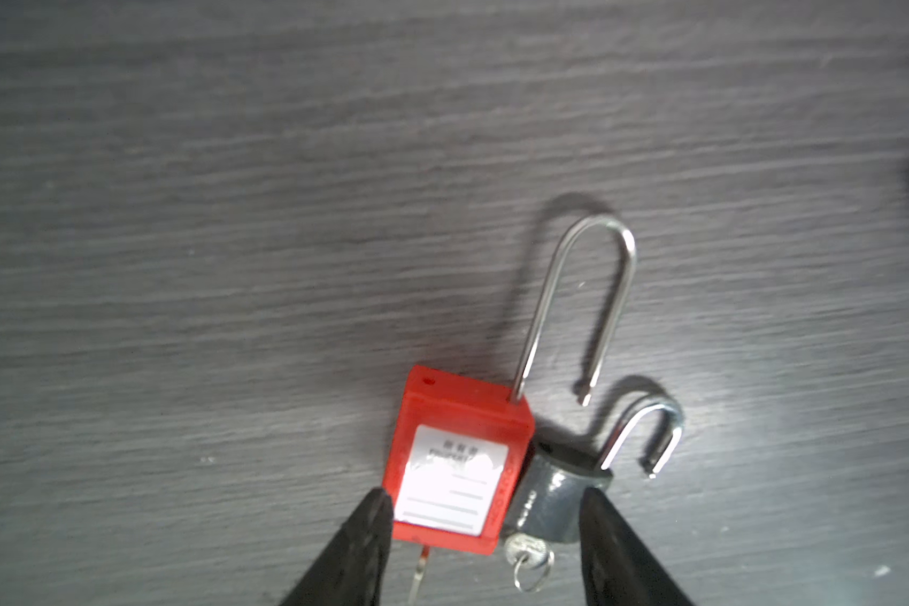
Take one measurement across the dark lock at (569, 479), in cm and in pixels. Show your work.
Physical span ≈ 7.1 cm
Endpoints: (508, 530), (670, 397)
Apparent span = √((670 - 508)² + (530 - 397)²) = 210 px
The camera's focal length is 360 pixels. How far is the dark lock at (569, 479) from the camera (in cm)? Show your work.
Distance from the camera = focal length · physical span / apparent span = 360 · 7.1 / 210 = 12.2 cm
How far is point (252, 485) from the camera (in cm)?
12.4
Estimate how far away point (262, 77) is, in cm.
9.5
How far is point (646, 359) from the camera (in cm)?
12.3
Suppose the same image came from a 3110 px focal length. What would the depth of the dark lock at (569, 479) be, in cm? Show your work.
Distance from the camera = focal length · physical span / apparent span = 3110 · 7.1 / 210 = 105.1 cm
